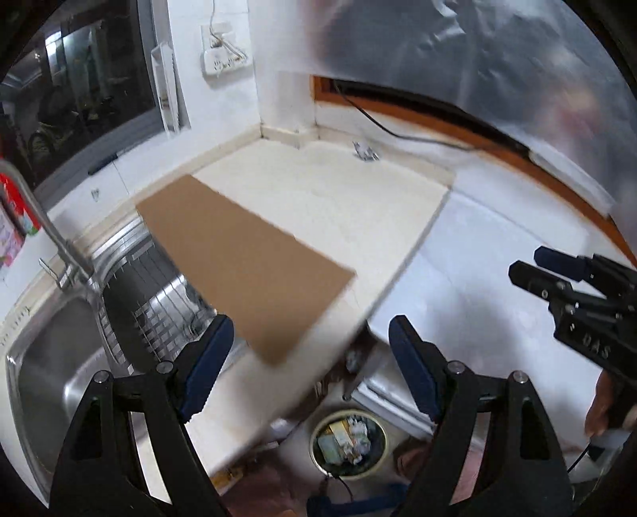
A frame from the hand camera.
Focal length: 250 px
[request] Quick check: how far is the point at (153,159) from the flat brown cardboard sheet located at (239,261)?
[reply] 40.5 centimeters
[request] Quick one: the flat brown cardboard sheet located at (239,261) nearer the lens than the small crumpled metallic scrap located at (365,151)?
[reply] yes
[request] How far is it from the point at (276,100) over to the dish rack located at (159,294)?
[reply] 60.0 centimeters
